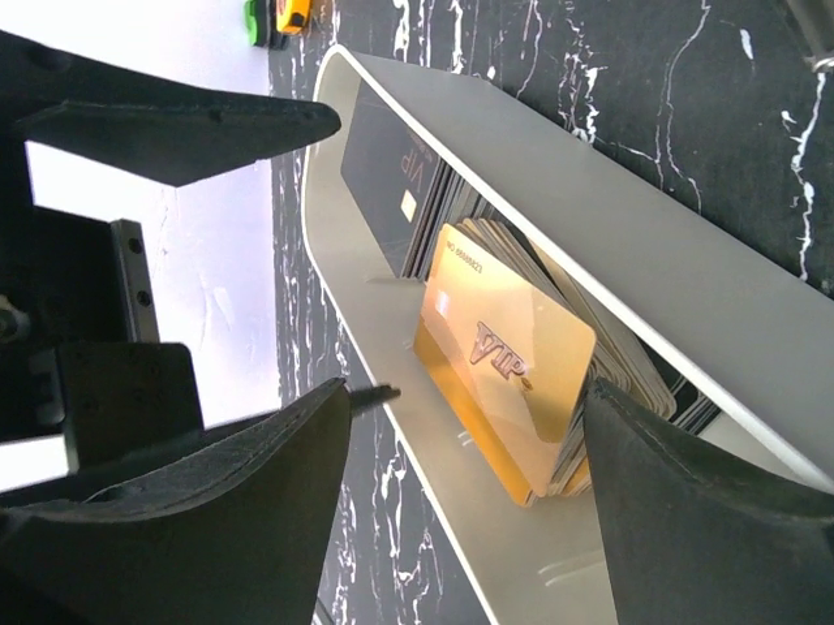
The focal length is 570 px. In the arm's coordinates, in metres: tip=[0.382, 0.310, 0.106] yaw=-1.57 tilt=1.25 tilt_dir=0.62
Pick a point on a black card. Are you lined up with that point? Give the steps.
Black card: pixel (388, 163)
Going straight down, the gripper lands at: (528, 379)
Error right in the image ≈ -0.077 m
Error up in the image ≈ 0.080 m
Image right, in the arm's axes = (cos(yaw), sin(yaw)) = (cos(-1.57), sin(-1.57)) = (0.001, -1.000)
Image up, in the arm's axes = (-sin(yaw), cos(yaw)) = (1.000, 0.001)
Move = error right × image right + error up × image up = -0.077 × (0.001, -1.000) + 0.080 × (1.000, 0.001) = (0.080, 0.077) m
Goal = tip + move = (0.382, 0.310) + (0.080, 0.077) = (0.462, 0.387) m
Length of the move = √(0.080² + 0.077²) = 0.111 m
Lined up (within 0.02 m)? 0.111 ≥ 0.02, so no
